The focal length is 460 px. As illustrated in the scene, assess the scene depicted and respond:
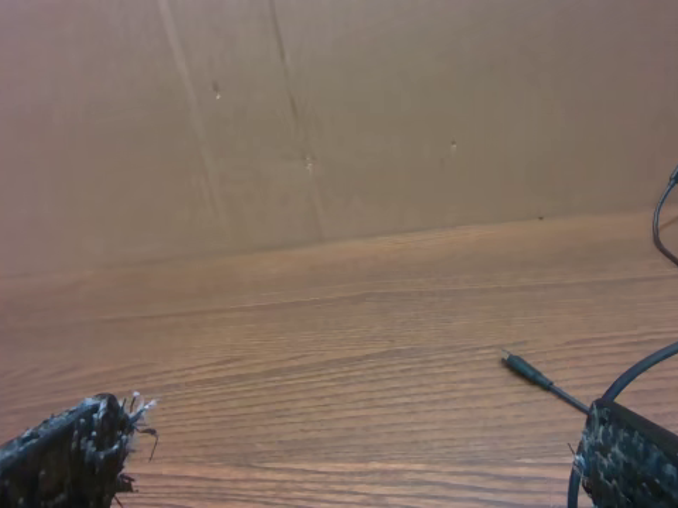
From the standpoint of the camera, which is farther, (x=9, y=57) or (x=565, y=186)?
(x=9, y=57)

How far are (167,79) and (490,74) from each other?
0.406 meters

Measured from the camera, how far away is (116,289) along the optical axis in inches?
25.72

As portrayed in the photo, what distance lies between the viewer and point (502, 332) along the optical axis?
0.395m

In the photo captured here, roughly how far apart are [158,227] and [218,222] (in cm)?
9.7

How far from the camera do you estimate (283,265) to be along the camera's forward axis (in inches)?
24.10

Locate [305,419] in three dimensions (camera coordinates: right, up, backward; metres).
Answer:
(-0.025, -0.128, -0.355)

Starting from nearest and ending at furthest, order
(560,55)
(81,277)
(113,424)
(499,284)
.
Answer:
(113,424), (499,284), (560,55), (81,277)

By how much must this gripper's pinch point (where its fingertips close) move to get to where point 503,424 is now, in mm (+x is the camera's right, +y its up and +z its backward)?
(109, -83, -215)

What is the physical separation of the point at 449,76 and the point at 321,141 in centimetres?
17.8

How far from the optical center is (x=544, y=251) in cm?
50.1

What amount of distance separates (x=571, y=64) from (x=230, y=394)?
0.500 metres

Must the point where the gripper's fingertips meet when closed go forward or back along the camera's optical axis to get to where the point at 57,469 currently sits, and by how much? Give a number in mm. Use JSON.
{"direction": "back", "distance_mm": 23}

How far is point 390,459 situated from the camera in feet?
1.003

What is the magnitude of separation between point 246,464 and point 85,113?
54.1 centimetres

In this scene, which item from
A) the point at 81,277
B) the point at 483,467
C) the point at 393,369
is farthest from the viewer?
the point at 81,277

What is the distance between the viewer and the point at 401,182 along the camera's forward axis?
0.598m

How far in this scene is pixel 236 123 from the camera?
0.607 meters

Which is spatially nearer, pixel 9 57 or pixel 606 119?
pixel 606 119

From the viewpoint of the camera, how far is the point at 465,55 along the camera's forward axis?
1.707 ft

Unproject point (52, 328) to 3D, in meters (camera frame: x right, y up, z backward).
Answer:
(-0.357, -0.093, -0.588)

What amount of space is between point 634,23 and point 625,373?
385mm

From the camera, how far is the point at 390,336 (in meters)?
0.426

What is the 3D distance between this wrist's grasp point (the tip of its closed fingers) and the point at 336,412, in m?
0.273

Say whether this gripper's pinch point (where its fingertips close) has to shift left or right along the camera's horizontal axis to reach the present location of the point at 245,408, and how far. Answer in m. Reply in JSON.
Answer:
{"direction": "left", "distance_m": 0.081}

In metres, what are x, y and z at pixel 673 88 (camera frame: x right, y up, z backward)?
(0.376, 0.187, -0.492)

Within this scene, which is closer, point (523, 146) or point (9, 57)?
point (523, 146)
